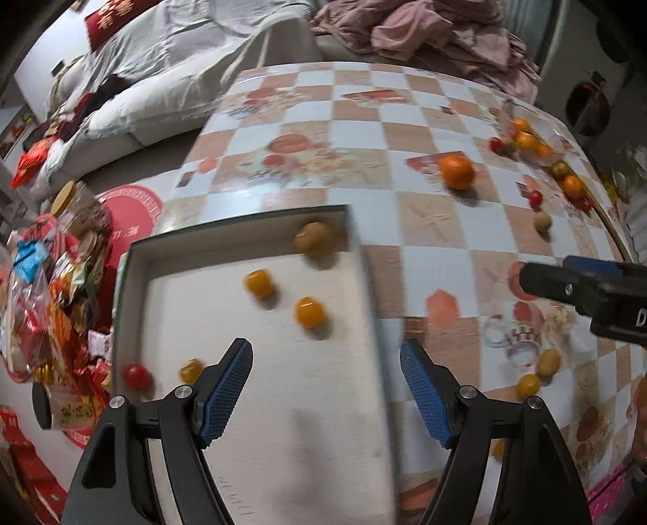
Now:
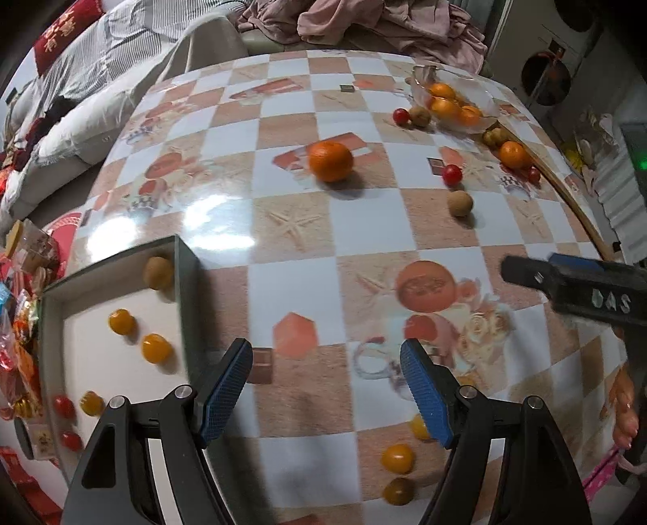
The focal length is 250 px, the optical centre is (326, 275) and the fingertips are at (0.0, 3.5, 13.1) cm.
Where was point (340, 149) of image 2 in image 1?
[467, 165]
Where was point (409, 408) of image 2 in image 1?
[516, 373]
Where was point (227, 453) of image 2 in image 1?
[387, 415]
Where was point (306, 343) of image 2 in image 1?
[451, 315]
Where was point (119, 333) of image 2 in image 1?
[257, 296]
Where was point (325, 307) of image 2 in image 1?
[463, 287]
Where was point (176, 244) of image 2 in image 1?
[349, 213]
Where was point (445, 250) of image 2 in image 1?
[534, 256]
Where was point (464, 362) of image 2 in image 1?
[547, 341]
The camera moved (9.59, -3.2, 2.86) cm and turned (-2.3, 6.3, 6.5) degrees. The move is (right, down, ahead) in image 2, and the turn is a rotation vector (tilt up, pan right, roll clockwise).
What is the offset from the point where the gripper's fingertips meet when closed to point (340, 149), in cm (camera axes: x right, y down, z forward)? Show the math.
Same point in image 1: (467, 165)
Lens distortion: too large to triangulate
Depth: about 18.6 cm
Right of the camera: about 1.2 cm
Down from the camera: about -10.4 cm
Offset = (right, down, depth) - fingertips = (1.2, -10.4, 18.6) - (0.0, 3.5, 13.1) = (1.2, -13.9, 5.5) cm
If I closed now, would that point be between the fingertips? no
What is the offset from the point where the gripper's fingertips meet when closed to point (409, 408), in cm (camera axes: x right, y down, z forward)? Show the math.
Same point in image 1: (516, 373)
Lens distortion: too large to triangulate
Depth: about 14.9 cm
Right of the camera: about 5.7 cm
Down from the camera: about 9.2 cm
Offset = (right, down, depth) - fingertips = (5.7, 9.2, 14.9) - (0.0, 3.5, 13.1) = (5.7, 5.7, 1.8) cm
If I closed now, would that point be between the fingertips? no
